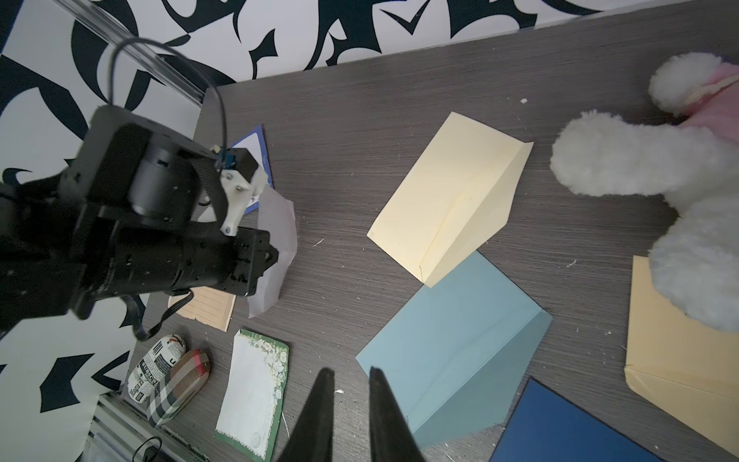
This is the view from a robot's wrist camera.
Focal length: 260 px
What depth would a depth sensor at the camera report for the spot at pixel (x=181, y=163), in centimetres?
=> 17.4
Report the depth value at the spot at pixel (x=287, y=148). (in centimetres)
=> 51.1
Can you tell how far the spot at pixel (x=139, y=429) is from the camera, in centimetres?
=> 50.4
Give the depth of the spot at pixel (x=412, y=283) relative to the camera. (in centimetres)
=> 36.3
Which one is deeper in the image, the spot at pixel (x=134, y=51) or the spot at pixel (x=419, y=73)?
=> spot at pixel (x=134, y=51)
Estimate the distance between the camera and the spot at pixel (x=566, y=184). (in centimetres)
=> 25.7
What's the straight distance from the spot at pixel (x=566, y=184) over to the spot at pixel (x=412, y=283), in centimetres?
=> 20.2
